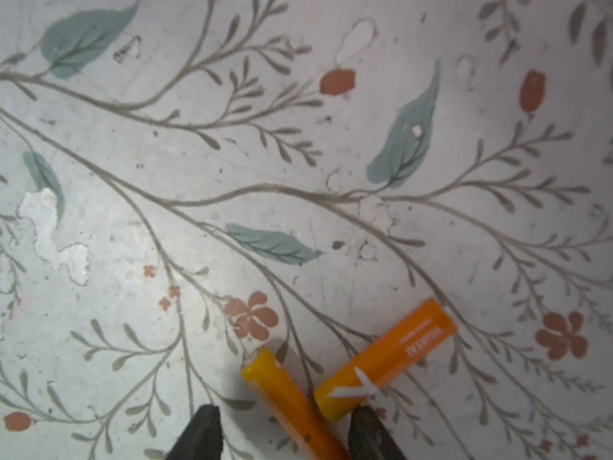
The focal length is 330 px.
distance camera point (608, 85)
Answer: Approximately 8.8cm
what is distance of the floral-print tabletop @ (73, 155) to the camera
Answer: Approximately 9.4cm
Can you estimate how far point (608, 85) is from the floral-print tabletop @ (73, 155)?
Answer: Approximately 14.6cm
Find the distance between point (612, 121) and the camera.
Answer: Approximately 8.9cm
How far away from the viewer does point (513, 14) sit?
Answer: Approximately 8.6cm
